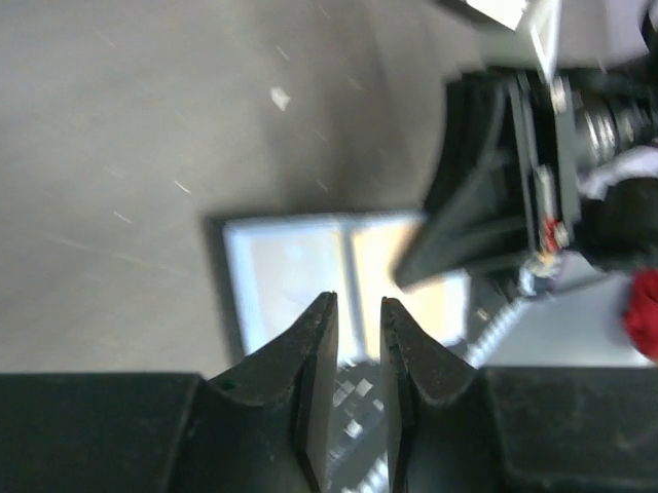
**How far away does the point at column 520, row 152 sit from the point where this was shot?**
Estimated at 21.7 cm.

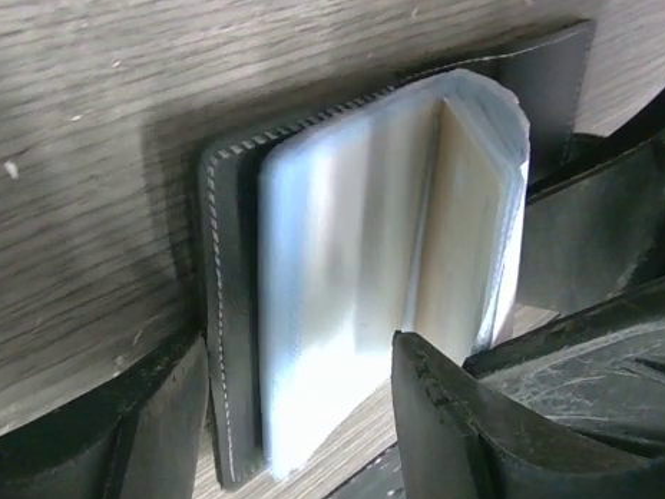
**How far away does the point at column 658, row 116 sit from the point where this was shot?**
Estimated at 18.1 cm.

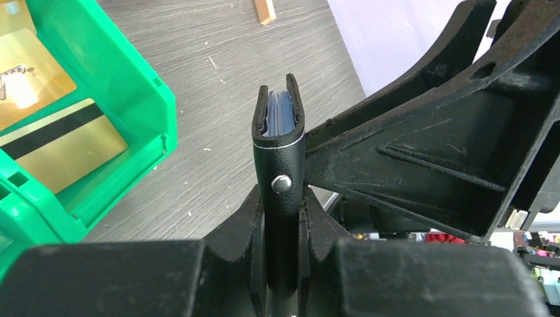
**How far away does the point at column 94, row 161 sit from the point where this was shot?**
Estimated at 26.6 cm.

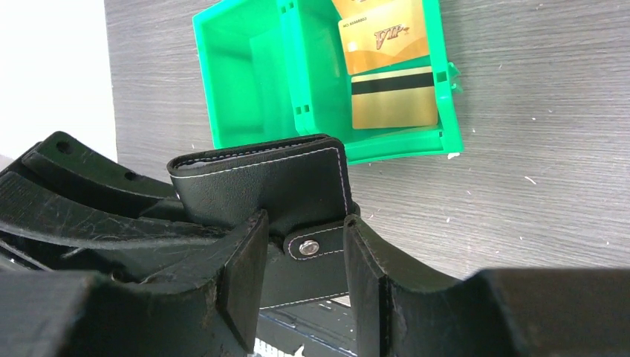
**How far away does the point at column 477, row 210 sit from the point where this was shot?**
Estimated at 29.3 cm.

